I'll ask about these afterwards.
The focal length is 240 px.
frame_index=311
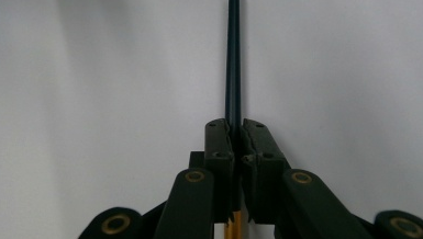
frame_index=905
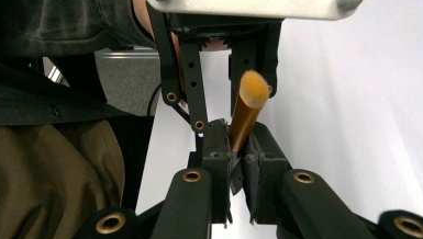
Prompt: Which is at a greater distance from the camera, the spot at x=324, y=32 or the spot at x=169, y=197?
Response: The spot at x=324, y=32 is further.

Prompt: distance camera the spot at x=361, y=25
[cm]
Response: Maybe 35.9 centimetres.

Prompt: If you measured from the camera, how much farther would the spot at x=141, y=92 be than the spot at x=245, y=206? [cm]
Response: The spot at x=141, y=92 is 97.9 centimetres farther back.

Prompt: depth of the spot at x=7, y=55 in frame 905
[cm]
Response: I'd estimate 30.6 centimetres.

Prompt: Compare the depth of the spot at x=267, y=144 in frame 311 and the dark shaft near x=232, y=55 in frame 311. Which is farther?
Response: I'd go with the dark shaft near x=232, y=55 in frame 311.

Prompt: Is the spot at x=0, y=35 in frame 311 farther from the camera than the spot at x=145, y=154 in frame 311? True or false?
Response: True.

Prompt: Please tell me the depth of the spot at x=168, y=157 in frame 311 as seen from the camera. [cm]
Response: Looks like 12.1 centimetres.

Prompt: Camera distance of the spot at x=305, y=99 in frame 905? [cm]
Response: Its depth is about 29.8 centimetres.

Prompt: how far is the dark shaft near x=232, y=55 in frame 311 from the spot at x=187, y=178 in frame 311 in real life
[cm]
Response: 6.6 centimetres or so.

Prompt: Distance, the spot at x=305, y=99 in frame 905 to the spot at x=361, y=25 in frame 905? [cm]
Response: Approximately 17.1 centimetres.

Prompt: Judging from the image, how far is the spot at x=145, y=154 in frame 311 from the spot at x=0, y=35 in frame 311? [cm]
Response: About 12.6 centimetres, straight-line.

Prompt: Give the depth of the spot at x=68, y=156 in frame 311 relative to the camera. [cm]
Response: It's about 12.8 centimetres away.

